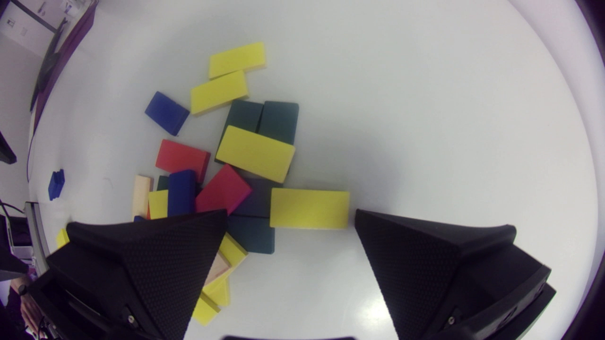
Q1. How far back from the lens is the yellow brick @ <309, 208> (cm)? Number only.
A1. 11.2

